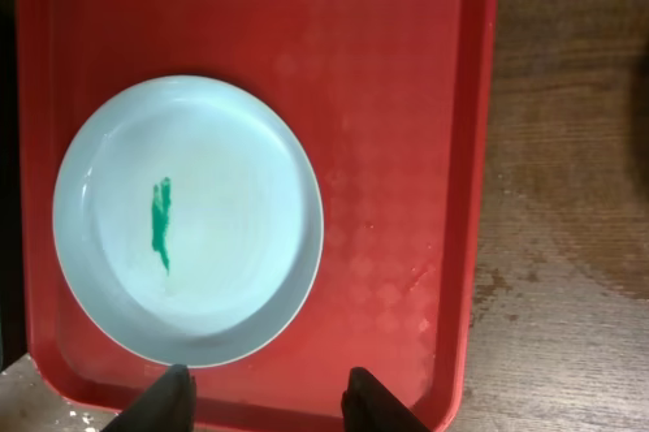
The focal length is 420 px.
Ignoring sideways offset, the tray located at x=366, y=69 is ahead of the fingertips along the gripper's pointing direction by 205 mm.
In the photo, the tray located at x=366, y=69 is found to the right of the gripper.
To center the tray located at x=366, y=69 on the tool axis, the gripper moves 60 mm right and 55 mm up.
